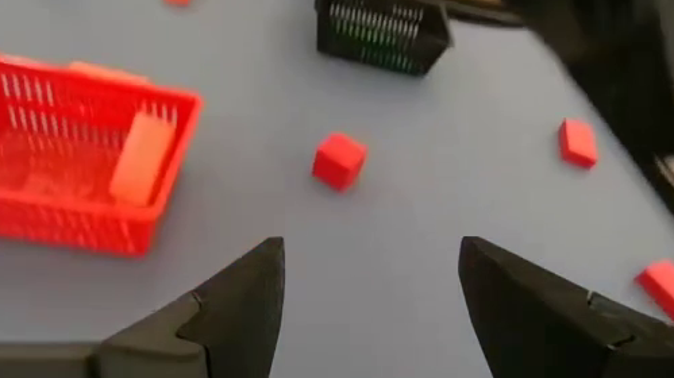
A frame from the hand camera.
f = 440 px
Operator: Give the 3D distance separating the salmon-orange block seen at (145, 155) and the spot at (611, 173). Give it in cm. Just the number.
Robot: 44.2
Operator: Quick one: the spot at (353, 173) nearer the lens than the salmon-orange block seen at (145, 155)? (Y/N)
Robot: N
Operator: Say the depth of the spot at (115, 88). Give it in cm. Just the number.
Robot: 28.2
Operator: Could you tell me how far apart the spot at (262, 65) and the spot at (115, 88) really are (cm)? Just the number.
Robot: 17.6
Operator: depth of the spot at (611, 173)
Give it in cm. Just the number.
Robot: 45.3
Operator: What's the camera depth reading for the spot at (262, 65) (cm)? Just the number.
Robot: 43.2
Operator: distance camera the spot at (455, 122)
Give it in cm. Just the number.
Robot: 44.6
